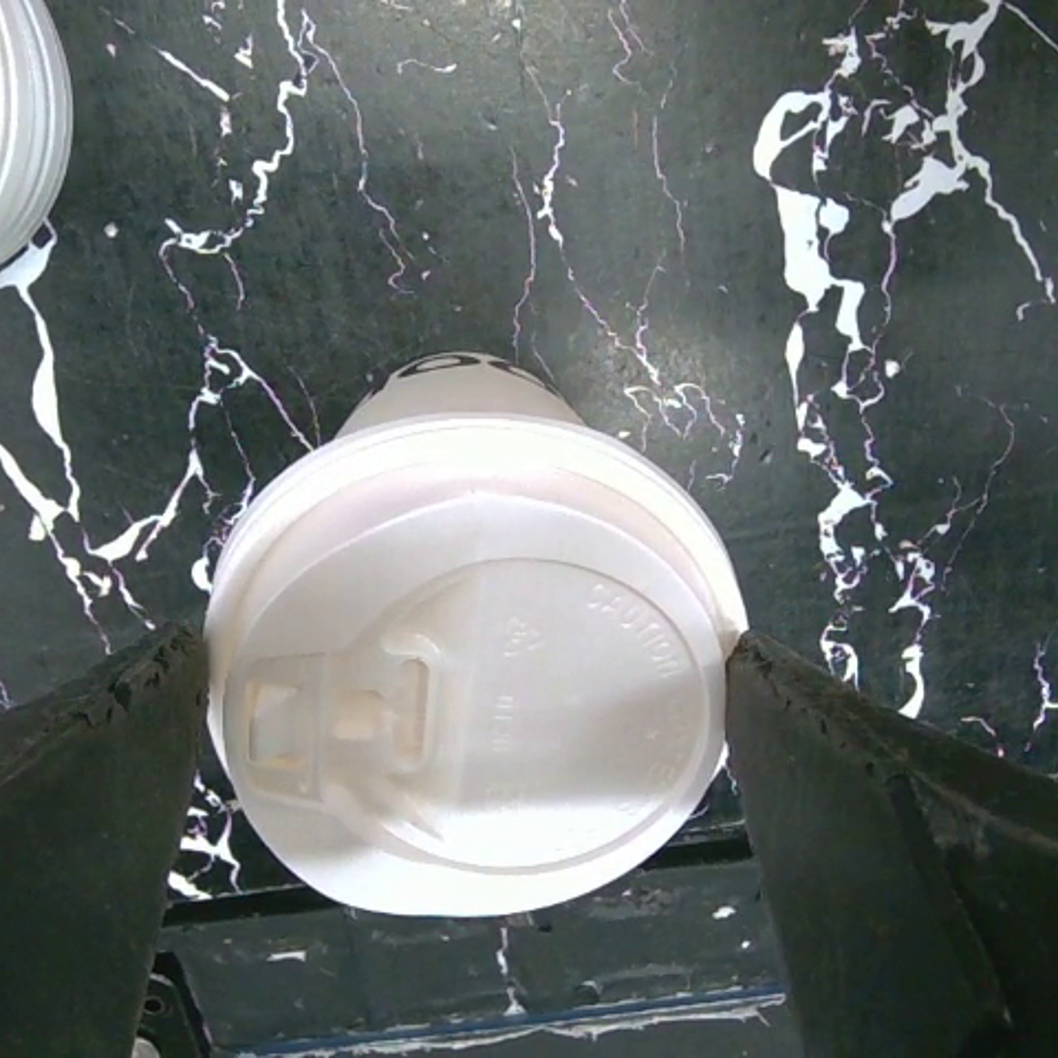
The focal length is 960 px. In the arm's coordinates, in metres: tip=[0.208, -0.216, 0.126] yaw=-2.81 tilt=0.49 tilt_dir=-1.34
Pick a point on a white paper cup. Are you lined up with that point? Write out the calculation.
White paper cup: at (472, 627)
Where the gripper would land: (463, 651)
Offset right in the picture ~ 0.001 m
Offset up in the picture ~ 0.008 m
Picture right, in the arm's axes = (cos(yaw), sin(yaw)) = (cos(-2.81), sin(-2.81)) = (-0.946, -0.326)
Picture up, in the arm's axes = (-sin(yaw), cos(yaw)) = (0.326, -0.946)
Move = offset right * picture right + offset up * picture up = 0.001 * (-0.946, -0.326) + 0.008 * (0.326, -0.946) = (0.002, -0.008) m
Target = tip + move = (0.208, -0.216) + (0.002, -0.008) = (0.210, -0.224) m
Length of the move = sqrt(0.002**2 + (-0.008)**2) = 0.008 m
Lined up (within 0.02 m)? 0.008 < 0.02, so yes
